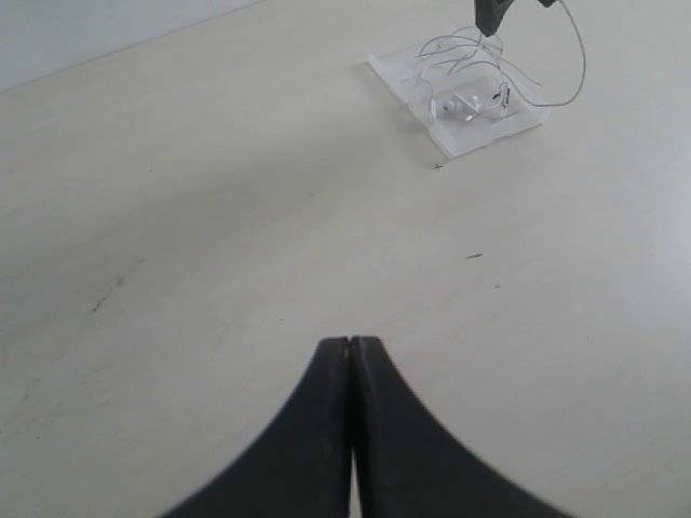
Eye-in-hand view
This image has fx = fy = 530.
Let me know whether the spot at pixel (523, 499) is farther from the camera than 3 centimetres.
yep
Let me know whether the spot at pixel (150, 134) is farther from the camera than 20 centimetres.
yep
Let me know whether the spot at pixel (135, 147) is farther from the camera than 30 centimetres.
yep
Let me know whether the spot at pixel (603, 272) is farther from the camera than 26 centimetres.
yep
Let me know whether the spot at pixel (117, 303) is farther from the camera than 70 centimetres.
nope
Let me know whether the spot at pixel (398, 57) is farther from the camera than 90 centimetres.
nope
